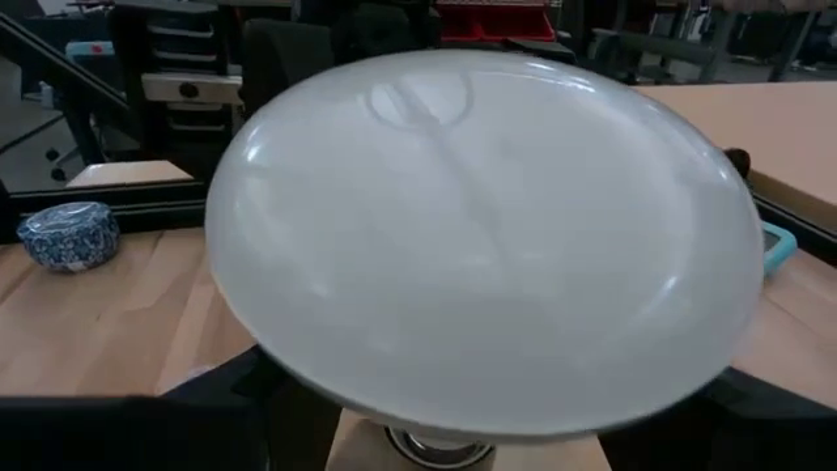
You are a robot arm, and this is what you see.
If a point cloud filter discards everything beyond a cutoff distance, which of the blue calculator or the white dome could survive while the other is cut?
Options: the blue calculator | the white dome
the white dome
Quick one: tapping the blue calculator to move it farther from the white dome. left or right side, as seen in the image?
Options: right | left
left
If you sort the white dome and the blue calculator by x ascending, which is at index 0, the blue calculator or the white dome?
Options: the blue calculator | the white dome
the white dome
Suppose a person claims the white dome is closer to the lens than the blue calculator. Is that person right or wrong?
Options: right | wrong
right
